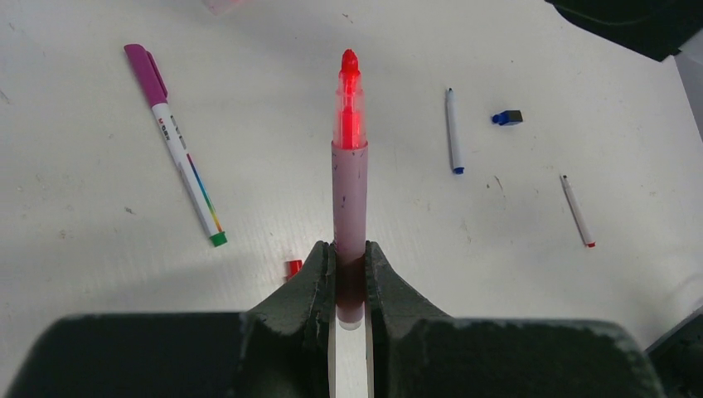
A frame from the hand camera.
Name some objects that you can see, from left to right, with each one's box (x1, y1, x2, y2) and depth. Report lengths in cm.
1. white blue marker: [446, 88, 464, 175]; 33.4 cm
2. white red marker: [560, 175, 595, 248]; 40.3 cm

